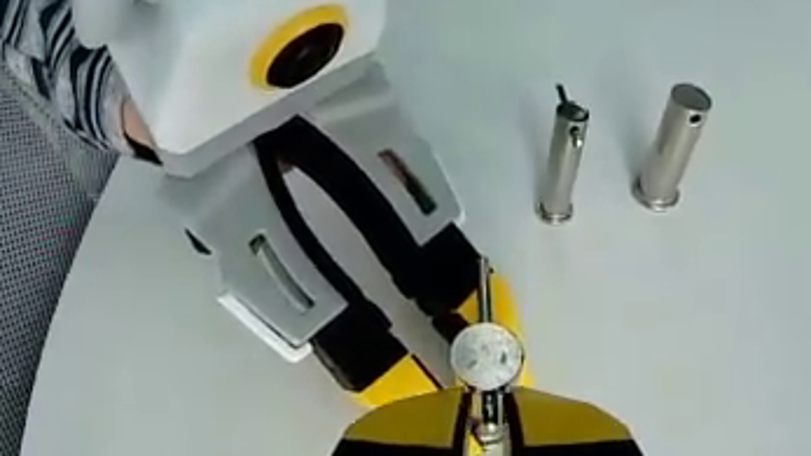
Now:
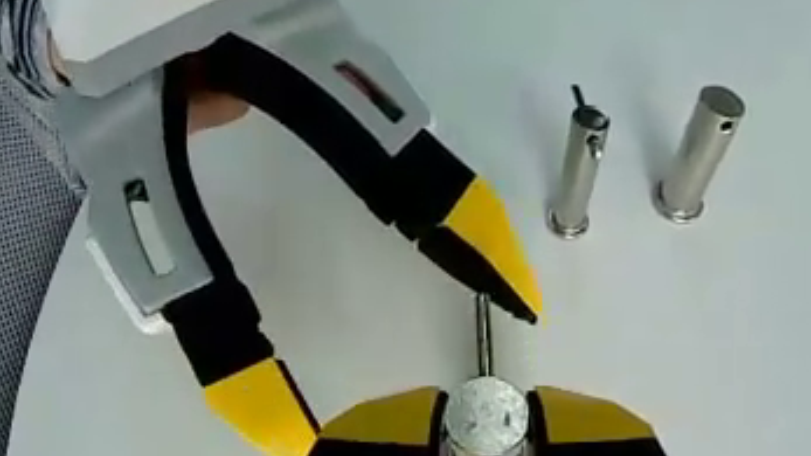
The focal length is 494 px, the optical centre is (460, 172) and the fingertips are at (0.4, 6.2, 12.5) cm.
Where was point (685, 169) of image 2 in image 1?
[661, 160]
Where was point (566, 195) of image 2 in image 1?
[552, 184]
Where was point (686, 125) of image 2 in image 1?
[660, 119]
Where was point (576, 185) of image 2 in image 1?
[560, 175]
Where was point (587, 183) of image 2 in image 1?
[571, 172]
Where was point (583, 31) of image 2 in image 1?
[570, 41]
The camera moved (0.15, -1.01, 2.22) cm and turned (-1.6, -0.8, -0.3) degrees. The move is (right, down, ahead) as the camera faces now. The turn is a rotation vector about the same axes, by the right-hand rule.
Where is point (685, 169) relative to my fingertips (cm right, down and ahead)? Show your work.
In image 1: (661, 160)
Lens distortion: noticeable, but triangulation still works here
With the camera's turn undone = (661, 160) rotated by (1.6, 0.8, 0.3) degrees = (669, 147)
Parallax in y = 147 − 169 = -22 px
Pixels from centre = 147 − 172 = -25 px
Depth = (focal length × move down − pixels from centre × move ahead) ÷ parallax = (494 × (-1.01) − (-25) × 2.22) ÷ (-22) = (-498.94 − (-55.5)) ÷ (-22) = -443.44 ÷ (-22) = 20.2 cm
Right of the camera ≈ 9.9 cm
Down from the camera ≈ -0.1 cm
Offset = (right, down, depth) − fingertips = (9.9, -0.1, 20.2) − (0.4, 6.2, 12.5) = (9.5, -6.3, 7.7) cm
Between the fingers? no
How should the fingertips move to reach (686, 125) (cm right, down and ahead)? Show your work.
In image 1: (660, 119)
Lens distortion: noticeable, but triangulation still works here
With the camera's turn undone = (660, 119) rotated by (1.6, 0.8, 0.3) degrees = (669, 106)
Parallax in y = 106 − 125 = -19 px
Pixels from centre = 106 − 172 = -66 px
Depth = (focal length × move down − pixels from centre × move ahead) ÷ parallax = (494 × (-1.01) − (-66) × 2.22) ÷ (-19) = (-498.94 − (-146.52)) ÷ (-19) = -352.42 ÷ (-19) = 18.5 cm
Right of the camera ≈ 9.2 cm
Down from the camera ≈ -1.9 cm
Offset = (right, down, depth) − fingertips = (9.2, -1.9, 18.5) − (0.4, 6.2, 12.5) = (8.8, -8.1, 6.0) cm
Between the fingers? no
